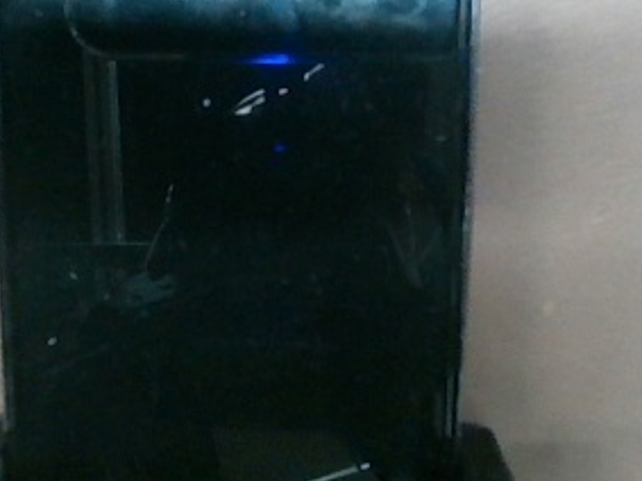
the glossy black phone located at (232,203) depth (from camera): 5.1 inches
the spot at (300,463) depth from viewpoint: 5.5 inches
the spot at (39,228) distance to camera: 5.2 inches
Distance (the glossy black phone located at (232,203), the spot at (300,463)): 1.7 inches
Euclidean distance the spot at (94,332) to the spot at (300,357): 1.2 inches
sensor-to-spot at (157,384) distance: 5.4 inches
